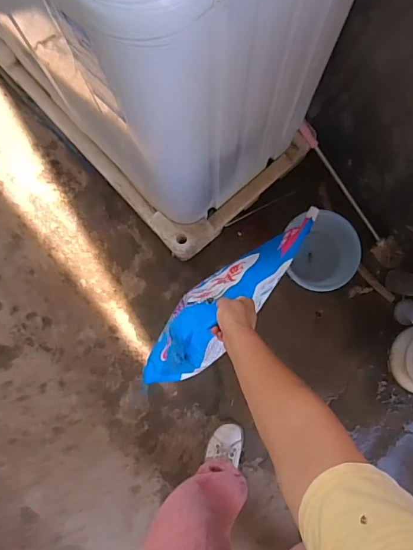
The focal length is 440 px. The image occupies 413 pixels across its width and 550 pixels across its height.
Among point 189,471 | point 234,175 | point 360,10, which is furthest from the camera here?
point 189,471

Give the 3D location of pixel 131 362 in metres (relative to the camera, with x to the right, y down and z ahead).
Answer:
(-0.194, 0.236, 1.197)

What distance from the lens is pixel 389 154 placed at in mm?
973

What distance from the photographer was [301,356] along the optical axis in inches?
46.91

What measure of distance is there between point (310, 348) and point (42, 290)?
73.9cm

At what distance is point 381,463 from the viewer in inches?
44.67

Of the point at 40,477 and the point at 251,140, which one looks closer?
the point at 251,140

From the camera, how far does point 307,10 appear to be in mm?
610

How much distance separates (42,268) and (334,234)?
30.98 inches

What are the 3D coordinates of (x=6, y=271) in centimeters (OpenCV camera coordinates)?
(-51.5, -0.4, 124.1)

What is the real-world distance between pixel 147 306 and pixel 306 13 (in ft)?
2.65

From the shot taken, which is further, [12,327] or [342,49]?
[12,327]

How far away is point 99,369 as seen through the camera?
3.924 feet

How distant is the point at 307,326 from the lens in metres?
1.21

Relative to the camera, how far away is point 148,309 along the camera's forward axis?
121.7cm

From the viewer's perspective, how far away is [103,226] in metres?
1.25

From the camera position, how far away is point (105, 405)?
118.3 cm

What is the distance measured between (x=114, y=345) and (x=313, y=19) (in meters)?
0.88

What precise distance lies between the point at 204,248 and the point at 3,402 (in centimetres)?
64.2

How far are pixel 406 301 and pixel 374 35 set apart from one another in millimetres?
690

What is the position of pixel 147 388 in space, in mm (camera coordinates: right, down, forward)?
(-151, 303, 1178)

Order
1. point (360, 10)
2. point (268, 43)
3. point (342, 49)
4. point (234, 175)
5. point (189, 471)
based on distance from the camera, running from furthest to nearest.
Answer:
point (189, 471), point (234, 175), point (342, 49), point (360, 10), point (268, 43)
